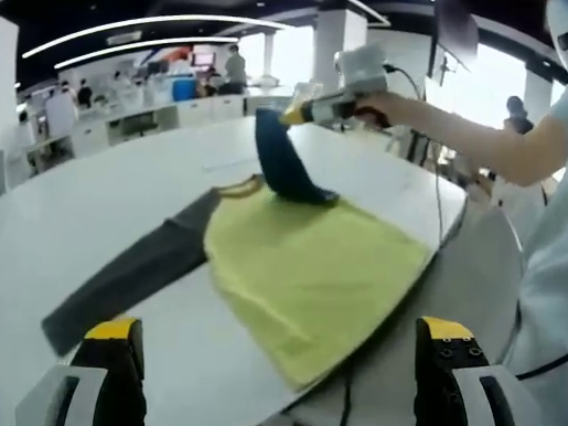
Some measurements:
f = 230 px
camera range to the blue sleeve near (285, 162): 43.5cm.
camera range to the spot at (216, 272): 32.9cm.
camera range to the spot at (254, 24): 539.0cm.
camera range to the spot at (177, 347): 22.5cm.
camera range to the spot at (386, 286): 33.0cm.
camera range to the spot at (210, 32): 577.1cm.
